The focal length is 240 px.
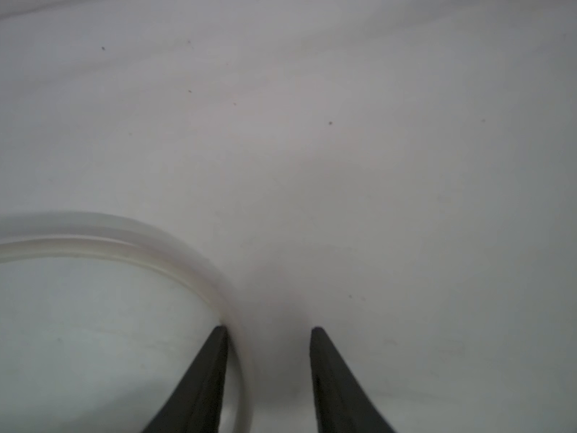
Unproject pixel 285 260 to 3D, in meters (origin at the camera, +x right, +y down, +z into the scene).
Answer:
(-0.002, 0.017, 0.103)

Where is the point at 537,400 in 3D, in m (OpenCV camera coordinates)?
(0.105, 0.073, 0.115)

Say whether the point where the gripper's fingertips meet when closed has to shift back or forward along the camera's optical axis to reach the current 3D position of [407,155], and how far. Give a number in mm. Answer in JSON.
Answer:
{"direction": "forward", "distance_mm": 18}

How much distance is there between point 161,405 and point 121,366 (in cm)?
2.1

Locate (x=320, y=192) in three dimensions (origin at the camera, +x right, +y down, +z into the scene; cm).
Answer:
(1.4, -1.0, 10.7)

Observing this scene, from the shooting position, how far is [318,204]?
107mm

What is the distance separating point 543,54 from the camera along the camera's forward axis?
128 mm

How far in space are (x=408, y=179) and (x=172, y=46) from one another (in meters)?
0.120

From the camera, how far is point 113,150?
0.315 feet

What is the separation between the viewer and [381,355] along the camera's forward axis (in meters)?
0.106

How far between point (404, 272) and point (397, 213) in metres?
0.024

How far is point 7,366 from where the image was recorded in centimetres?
8.5

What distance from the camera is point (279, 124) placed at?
107mm

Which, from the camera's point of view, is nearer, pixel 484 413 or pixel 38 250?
pixel 38 250

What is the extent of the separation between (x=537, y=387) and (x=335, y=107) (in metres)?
0.142

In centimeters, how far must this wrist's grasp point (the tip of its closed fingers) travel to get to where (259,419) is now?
2.8

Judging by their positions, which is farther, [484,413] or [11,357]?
[484,413]

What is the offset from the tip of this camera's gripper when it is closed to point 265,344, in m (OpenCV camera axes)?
(-0.003, 0.001, 0.003)

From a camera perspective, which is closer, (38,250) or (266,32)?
(38,250)

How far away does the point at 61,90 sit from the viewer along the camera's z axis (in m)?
0.095

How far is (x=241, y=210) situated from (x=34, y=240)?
0.273 ft

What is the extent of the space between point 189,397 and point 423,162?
0.122 meters

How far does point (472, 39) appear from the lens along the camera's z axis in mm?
123

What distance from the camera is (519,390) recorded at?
114 mm

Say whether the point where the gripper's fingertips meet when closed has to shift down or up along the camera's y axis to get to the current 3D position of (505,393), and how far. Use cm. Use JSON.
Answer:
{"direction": "down", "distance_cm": 2.2}
